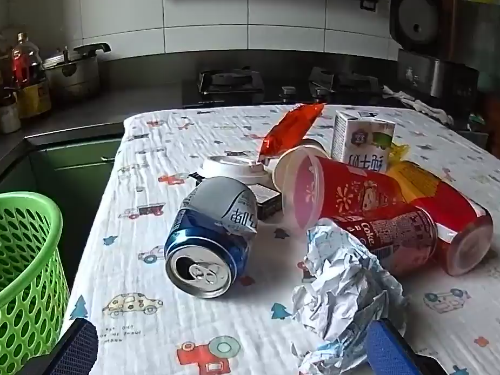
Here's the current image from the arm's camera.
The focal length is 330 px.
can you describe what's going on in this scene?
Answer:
a bunch of trash-like stuff, including drink cans, cups, a small carton and wrappers, is piled on a table covered with a white cloth printed with little cars and trees. it looks like a kitchen, with a stove, a pot and some bottles on the counter behind.
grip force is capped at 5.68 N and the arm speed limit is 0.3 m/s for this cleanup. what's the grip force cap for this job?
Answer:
5.68 N
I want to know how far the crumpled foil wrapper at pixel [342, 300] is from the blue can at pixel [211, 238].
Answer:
4 inches
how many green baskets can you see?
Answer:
there's one green basket, at the left edge.
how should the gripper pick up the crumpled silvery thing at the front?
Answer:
close on it gently around the middle, since it looks light and will squash easily.
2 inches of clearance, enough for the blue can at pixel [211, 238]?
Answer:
No
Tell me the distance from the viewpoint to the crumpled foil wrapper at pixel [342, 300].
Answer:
7 inches
